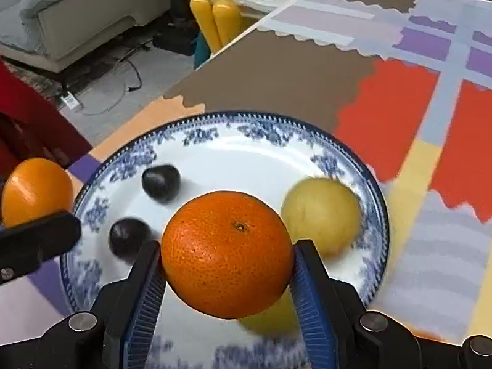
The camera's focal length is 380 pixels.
- Which direction, right or left as seen in the image, should the yellow-green fruit at pixel x=322, y=212 be nudged to get it closer to the larger orange at pixel x=226, y=251?
= left
- Suppose a gust pushed the yellow-green fruit at pixel x=322, y=212 leftward in the camera's view. Would that bring it nearer to the larger orange at pixel x=226, y=251 side to side?
= yes
- With only the camera's flash lighting them and equally reflective surfaces, which should I tell someone will look brighter, the larger orange at pixel x=226, y=251 or the yellow-green fruit at pixel x=322, y=212?
= the larger orange
